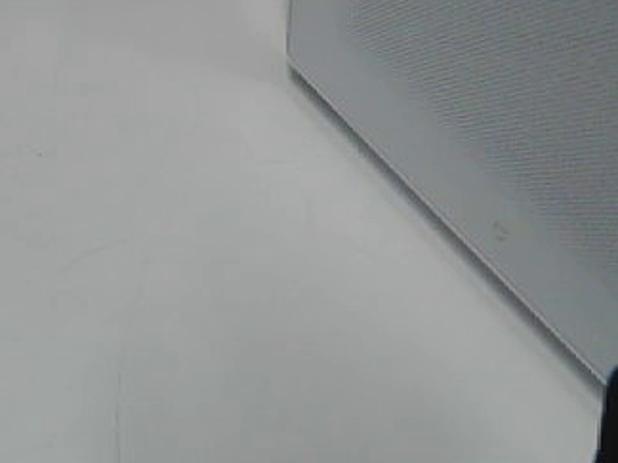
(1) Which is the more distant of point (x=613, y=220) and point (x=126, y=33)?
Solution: point (x=126, y=33)
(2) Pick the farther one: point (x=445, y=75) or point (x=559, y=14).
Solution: point (x=445, y=75)
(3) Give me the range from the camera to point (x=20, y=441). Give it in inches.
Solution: 15.1 in
